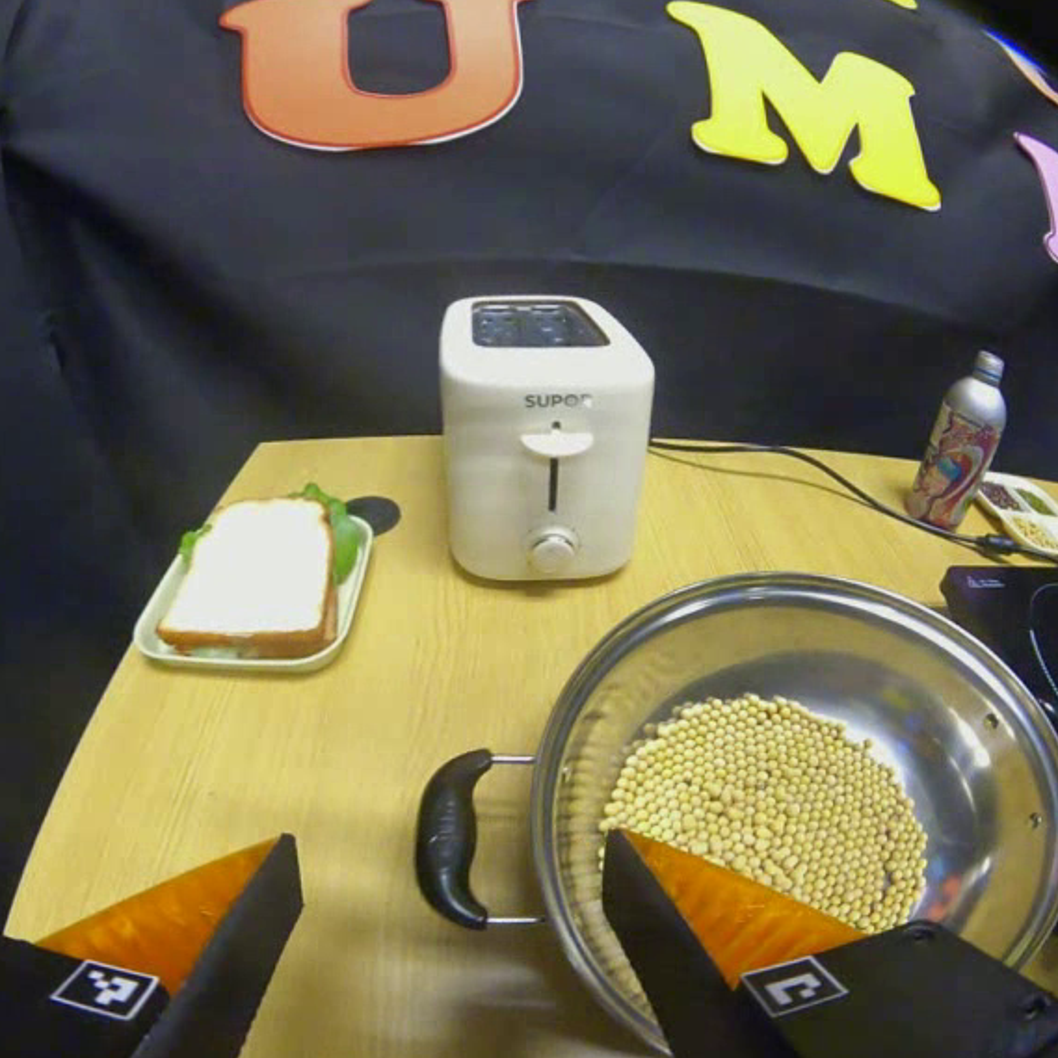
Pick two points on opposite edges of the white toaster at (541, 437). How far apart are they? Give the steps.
Physical size ≈ 11.1 cm
Edge pixels: (445, 437), (648, 437)
Apparent size = 648 - 445 = 203 px
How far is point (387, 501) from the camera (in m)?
0.443
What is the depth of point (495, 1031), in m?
0.169
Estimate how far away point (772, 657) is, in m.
0.277
